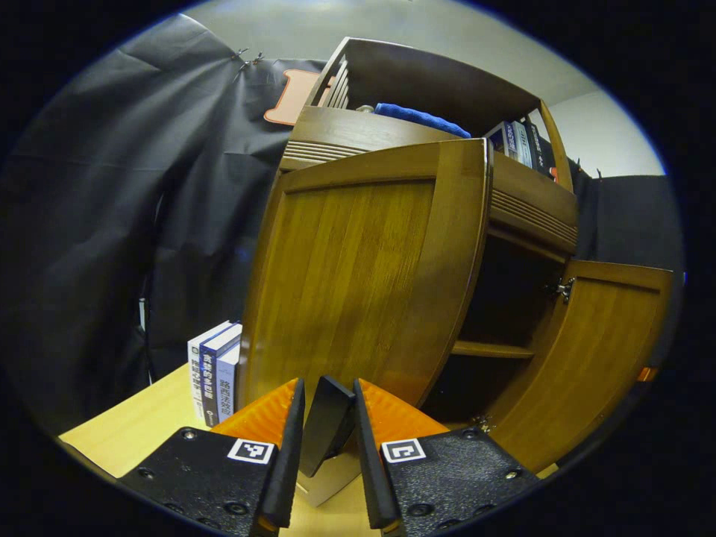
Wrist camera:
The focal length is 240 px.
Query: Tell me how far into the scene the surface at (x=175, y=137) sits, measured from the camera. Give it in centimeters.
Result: 37.3 cm
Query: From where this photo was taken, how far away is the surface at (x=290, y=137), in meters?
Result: 0.277 m
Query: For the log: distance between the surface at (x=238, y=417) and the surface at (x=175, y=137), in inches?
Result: 26.1 in
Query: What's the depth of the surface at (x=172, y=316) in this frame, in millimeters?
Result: 509 mm
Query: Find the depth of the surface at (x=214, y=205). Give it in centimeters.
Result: 53.8 cm
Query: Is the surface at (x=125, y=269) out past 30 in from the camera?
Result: no
